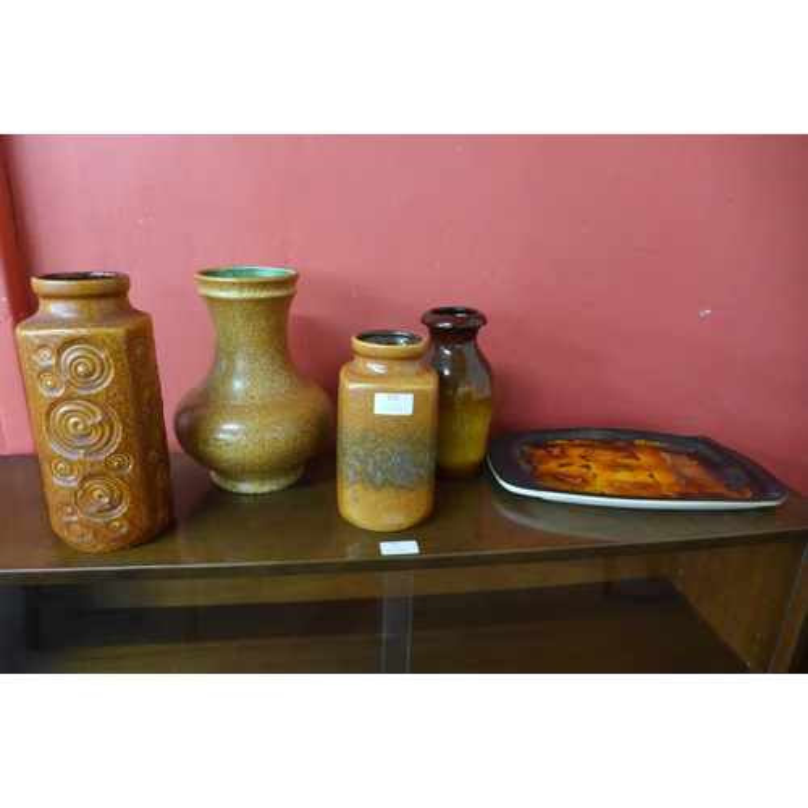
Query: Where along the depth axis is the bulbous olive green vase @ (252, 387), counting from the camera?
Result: 0.811 metres
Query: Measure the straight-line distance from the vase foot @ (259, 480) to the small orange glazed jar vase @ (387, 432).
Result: 0.188 metres
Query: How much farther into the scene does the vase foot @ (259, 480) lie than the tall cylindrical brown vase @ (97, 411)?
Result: 0.154 metres
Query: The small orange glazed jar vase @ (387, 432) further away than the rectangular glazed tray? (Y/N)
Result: N
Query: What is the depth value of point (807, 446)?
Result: 1.099 metres
